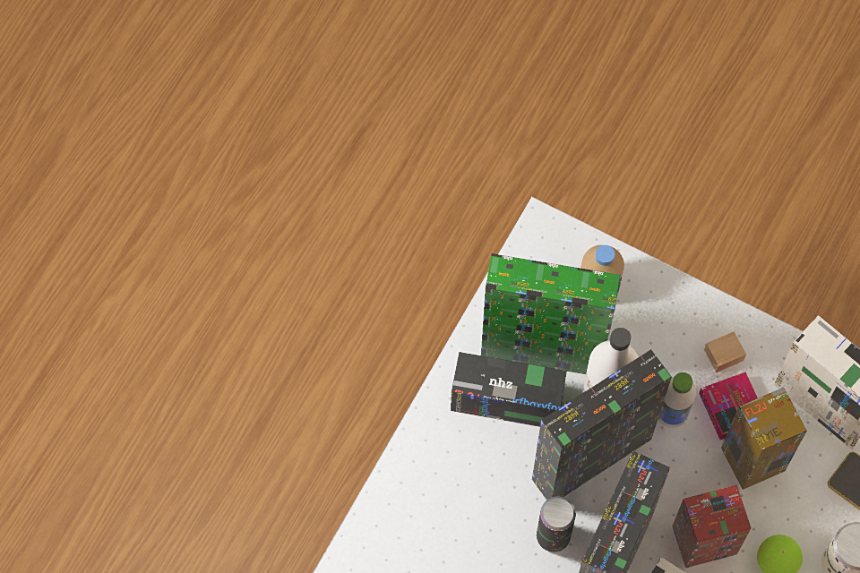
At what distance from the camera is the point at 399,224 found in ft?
14.391

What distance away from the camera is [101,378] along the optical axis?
4.261 meters

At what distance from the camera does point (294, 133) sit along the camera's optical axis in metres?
4.463

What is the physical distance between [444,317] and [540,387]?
107.8cm

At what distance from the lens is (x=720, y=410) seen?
330.3cm

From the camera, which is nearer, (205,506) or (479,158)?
(205,506)

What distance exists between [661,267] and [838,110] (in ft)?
4.008

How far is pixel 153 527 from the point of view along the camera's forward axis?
414.6 centimetres

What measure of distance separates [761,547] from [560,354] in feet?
1.400

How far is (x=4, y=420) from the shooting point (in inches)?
166.45

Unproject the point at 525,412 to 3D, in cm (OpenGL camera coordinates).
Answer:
(14.8, -19.5, -326.6)

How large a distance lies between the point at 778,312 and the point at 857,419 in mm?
1126

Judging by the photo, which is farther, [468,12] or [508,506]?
[468,12]

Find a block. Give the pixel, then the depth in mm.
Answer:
(725,352), 3333 mm

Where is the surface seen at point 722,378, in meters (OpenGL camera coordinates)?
(0.465, -0.146, -3.350)

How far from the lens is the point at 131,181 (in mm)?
4423

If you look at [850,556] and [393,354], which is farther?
[393,354]

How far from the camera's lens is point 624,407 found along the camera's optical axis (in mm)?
3019
